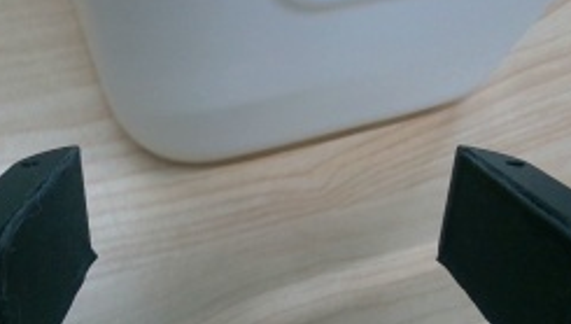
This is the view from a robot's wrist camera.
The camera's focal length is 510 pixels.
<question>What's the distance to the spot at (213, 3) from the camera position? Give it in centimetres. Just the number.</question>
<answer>12.9</answer>
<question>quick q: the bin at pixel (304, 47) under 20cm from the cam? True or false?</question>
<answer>true</answer>
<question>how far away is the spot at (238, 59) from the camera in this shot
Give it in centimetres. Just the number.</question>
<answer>14.9</answer>
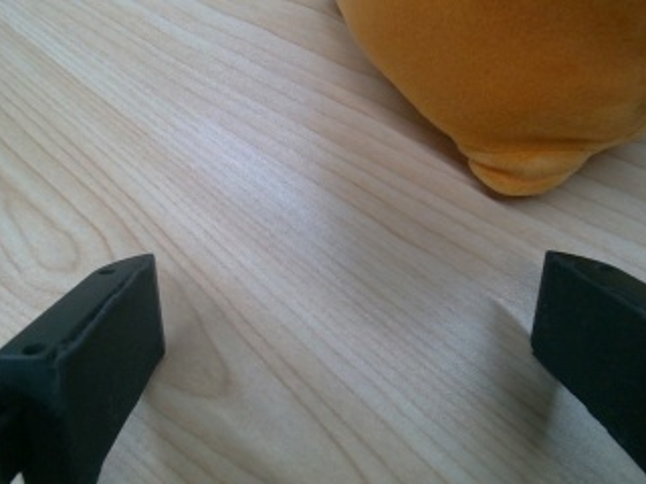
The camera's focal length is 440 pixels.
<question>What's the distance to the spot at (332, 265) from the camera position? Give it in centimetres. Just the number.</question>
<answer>11.0</answer>
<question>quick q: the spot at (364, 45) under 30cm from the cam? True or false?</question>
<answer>true</answer>
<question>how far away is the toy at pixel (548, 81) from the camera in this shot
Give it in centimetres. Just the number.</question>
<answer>8.5</answer>
